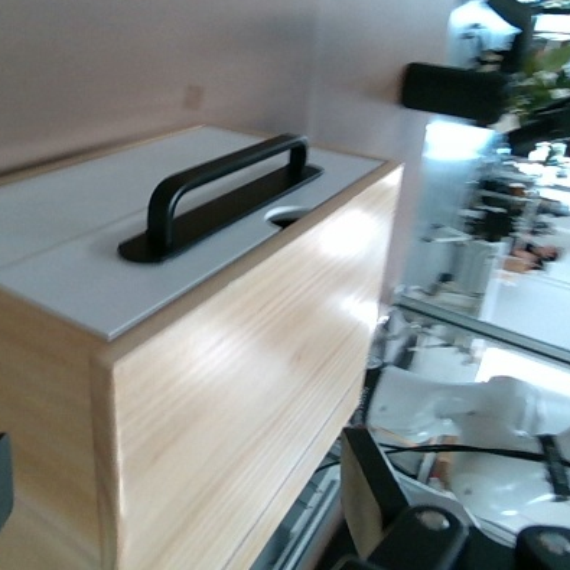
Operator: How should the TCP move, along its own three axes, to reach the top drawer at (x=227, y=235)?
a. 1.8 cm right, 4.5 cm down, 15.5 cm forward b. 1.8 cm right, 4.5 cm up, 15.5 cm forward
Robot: b. 1.8 cm right, 4.5 cm up, 15.5 cm forward
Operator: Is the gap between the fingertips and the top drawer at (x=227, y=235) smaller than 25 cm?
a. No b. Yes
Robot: b. Yes
